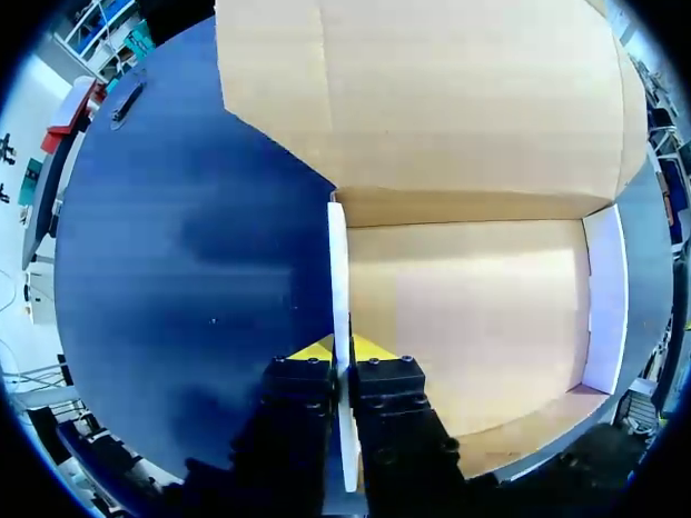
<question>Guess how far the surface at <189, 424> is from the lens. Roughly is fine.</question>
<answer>12 cm.</answer>
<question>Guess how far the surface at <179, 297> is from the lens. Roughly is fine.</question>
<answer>13 cm.</answer>
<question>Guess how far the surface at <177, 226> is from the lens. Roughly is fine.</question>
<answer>13 cm.</answer>
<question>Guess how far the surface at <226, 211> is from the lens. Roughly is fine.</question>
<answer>13 cm.</answer>
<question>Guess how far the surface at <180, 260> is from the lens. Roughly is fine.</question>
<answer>13 cm.</answer>
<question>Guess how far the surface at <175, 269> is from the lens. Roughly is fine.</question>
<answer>13 cm.</answer>
